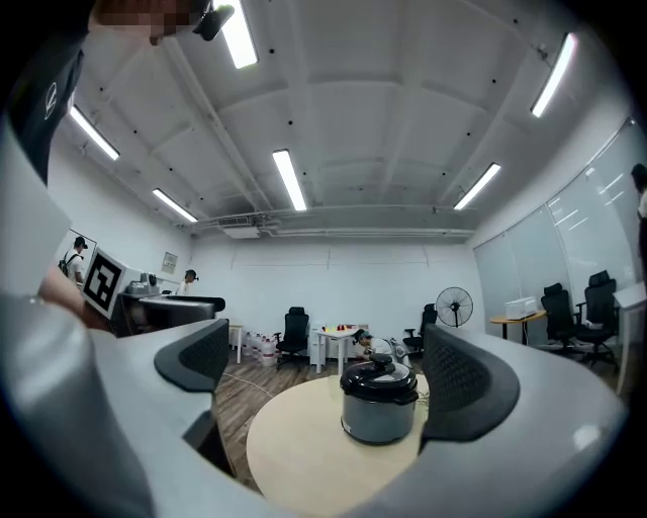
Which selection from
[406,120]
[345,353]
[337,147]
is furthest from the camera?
[345,353]

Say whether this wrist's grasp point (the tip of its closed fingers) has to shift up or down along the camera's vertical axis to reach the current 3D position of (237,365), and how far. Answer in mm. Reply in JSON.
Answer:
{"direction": "down", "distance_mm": 2130}

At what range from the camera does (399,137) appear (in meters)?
2.10

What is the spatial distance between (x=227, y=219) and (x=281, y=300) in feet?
8.23

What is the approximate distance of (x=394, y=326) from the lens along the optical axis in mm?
3096

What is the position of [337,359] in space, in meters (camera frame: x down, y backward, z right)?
(2.399, -3.054, 0.330)

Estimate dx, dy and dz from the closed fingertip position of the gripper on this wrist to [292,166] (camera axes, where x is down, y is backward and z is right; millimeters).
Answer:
(-1211, -1738, -389)

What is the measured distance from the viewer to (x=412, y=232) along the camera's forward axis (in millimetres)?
3287

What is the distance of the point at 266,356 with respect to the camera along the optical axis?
265.3 cm

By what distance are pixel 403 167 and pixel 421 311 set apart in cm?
331.7

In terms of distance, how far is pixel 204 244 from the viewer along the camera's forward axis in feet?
14.88

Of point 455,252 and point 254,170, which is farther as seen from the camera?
point 455,252

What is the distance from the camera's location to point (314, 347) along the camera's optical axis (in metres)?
2.88

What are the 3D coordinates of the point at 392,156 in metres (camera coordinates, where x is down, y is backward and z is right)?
(-1.879, -2.499, 1.350)

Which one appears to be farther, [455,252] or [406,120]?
[455,252]

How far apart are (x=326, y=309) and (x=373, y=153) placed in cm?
348.8

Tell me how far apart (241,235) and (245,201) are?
0.94m

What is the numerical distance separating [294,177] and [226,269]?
352.3 centimetres

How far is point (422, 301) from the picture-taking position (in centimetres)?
319.1

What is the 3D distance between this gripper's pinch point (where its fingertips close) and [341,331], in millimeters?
2868

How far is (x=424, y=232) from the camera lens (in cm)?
325.4

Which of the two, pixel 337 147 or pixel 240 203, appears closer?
pixel 337 147

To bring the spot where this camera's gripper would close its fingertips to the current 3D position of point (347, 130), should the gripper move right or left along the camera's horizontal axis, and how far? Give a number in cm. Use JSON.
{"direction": "right", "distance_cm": 43.6}

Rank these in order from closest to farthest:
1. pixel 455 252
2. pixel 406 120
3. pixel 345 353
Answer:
pixel 406 120 → pixel 345 353 → pixel 455 252

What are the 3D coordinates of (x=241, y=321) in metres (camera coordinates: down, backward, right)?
(1.737, -3.486, -2.100)

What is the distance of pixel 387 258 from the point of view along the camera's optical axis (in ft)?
12.06

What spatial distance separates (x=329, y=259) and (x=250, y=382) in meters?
3.02
